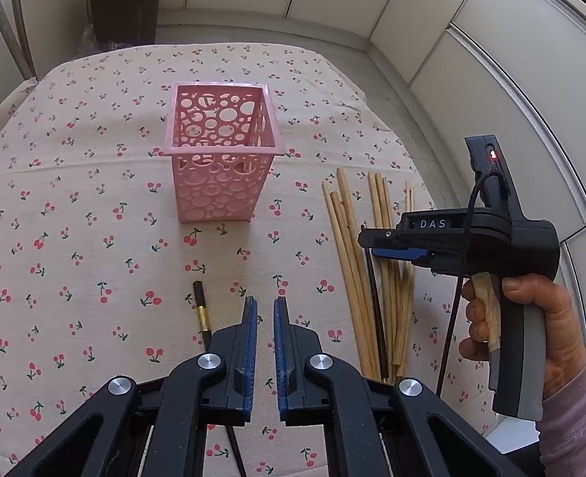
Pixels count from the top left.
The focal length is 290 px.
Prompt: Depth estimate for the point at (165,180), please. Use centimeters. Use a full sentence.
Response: By my estimate, the point at (165,180) is 26 centimeters from the camera.

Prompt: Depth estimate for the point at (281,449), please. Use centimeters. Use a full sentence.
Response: By my estimate, the point at (281,449) is 18 centimeters from the camera.

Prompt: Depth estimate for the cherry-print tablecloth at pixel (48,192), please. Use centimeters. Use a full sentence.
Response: By my estimate, the cherry-print tablecloth at pixel (48,192) is 21 centimeters from the camera.

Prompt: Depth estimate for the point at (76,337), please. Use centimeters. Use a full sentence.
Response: By my estimate, the point at (76,337) is 17 centimeters from the camera.

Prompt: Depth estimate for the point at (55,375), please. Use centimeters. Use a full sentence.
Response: By my estimate, the point at (55,375) is 15 centimeters from the camera.

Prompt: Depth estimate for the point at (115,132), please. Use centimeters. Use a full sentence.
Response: By my estimate, the point at (115,132) is 26 centimeters from the camera.

